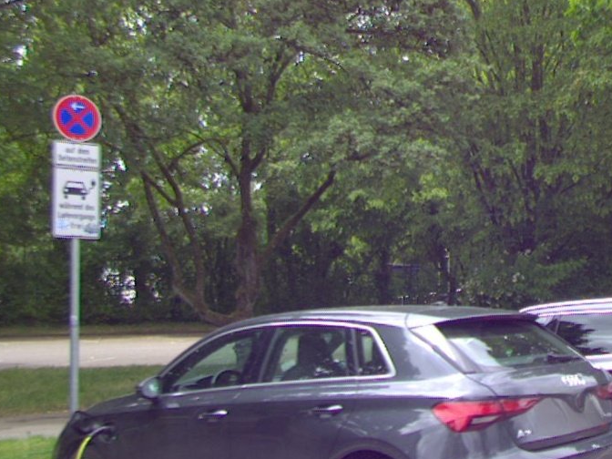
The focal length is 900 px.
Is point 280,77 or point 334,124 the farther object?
point 280,77

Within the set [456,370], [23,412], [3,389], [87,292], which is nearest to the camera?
[456,370]

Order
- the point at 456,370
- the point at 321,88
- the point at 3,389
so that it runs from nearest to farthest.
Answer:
the point at 456,370 → the point at 3,389 → the point at 321,88

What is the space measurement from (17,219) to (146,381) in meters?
30.1

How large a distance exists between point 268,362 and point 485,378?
151 cm

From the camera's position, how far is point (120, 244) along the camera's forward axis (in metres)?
35.3

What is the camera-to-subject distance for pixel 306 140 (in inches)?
558

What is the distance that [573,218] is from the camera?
18858 mm

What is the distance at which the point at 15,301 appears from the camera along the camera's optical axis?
35.7 metres

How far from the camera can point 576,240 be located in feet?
66.2

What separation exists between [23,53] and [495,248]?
1055 centimetres

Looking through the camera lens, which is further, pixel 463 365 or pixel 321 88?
pixel 321 88

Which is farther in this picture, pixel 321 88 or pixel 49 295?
pixel 49 295

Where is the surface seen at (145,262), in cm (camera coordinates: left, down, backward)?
(595, 123, -3575)

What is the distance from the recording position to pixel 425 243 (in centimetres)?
3357

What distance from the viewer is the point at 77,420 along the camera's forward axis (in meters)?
6.21

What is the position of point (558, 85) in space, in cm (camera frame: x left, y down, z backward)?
(-476, -263, -1664)

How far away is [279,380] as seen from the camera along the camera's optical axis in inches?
205

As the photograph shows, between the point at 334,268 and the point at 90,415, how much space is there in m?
31.7

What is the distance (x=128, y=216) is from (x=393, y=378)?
2954cm

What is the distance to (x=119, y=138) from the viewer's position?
46.8ft

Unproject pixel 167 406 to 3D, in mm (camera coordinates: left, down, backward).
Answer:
(840, 1061, -5783)

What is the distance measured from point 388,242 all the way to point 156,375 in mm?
27072
